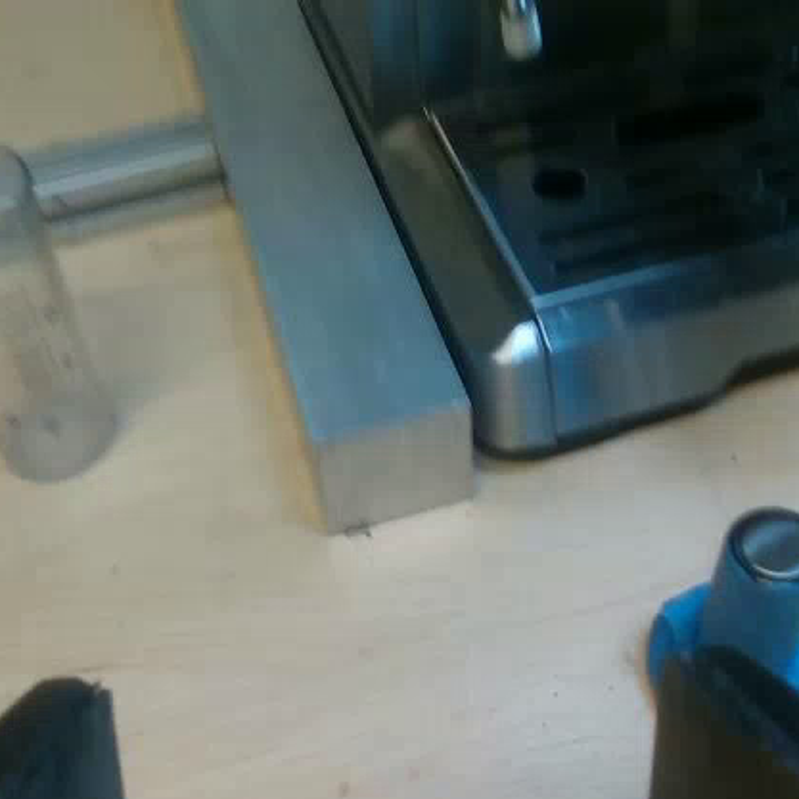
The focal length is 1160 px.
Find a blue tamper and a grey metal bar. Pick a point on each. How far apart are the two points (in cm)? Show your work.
Blue tamper: at (759, 602), depth ≈ 29.0 cm
Grey metal bar: at (338, 288), depth ≈ 39.4 cm
Difference across the image ≈ 14.3 cm
Depth difference = 39.4 − 29.0 = 10.4 cm
Distance = √(difference across the image² + depth difference²) = √(14.3² + 10.4²) = 17.7 cm
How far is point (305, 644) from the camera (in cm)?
36.5
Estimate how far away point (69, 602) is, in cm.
38.5
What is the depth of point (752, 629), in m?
0.301
